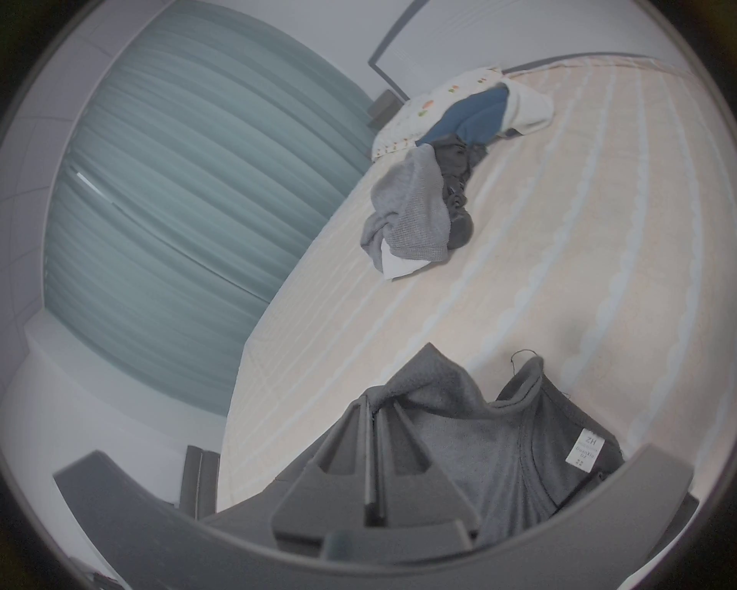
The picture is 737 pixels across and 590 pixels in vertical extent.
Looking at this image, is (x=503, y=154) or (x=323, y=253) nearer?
(x=503, y=154)

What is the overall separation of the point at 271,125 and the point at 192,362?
84.96 inches

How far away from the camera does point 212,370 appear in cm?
163.4

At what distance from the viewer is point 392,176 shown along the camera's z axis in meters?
0.297

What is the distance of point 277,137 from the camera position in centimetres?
106.1

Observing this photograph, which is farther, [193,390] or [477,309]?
[193,390]

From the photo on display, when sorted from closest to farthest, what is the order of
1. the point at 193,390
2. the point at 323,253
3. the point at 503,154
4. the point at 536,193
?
the point at 536,193, the point at 503,154, the point at 323,253, the point at 193,390

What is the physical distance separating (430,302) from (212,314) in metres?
1.802

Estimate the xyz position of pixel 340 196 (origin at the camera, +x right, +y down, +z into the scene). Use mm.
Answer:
(-204, -737, 1383)

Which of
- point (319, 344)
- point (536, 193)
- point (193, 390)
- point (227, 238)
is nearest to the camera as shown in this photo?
point (536, 193)

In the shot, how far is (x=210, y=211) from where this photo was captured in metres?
1.100

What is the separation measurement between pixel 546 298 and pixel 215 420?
2883 mm

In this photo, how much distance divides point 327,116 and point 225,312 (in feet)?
5.604

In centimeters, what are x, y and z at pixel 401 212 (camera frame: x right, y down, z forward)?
(4.5, -10.9, 24.9)

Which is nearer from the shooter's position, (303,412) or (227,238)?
(303,412)

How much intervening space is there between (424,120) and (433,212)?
0.551m

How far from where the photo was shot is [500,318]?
18.0cm

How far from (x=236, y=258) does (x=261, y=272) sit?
0.711ft

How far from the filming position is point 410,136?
637 mm

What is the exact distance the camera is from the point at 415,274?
31.1 centimetres

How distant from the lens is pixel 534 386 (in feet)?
0.363

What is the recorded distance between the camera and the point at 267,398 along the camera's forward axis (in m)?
0.525

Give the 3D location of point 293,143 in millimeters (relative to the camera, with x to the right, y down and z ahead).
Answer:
(-515, -1046, 1119)
